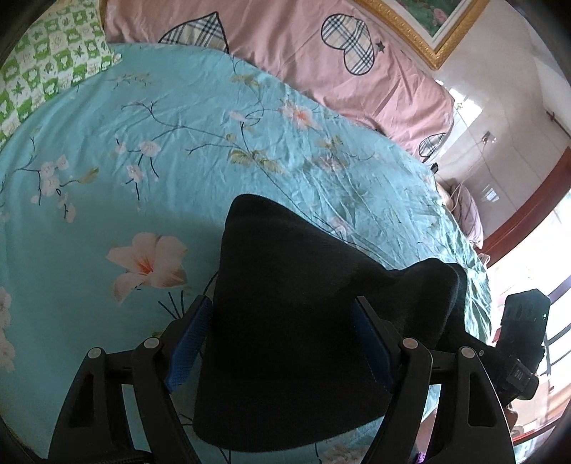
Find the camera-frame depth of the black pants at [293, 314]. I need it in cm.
11.3 centimeters.
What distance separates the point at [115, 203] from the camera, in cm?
15.3 centimeters.
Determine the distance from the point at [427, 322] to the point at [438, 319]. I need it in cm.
1.2 centimeters.
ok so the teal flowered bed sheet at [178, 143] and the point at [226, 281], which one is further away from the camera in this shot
The teal flowered bed sheet at [178, 143].
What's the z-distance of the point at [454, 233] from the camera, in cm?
49.7 centimeters.
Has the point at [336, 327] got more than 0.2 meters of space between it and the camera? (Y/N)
N.
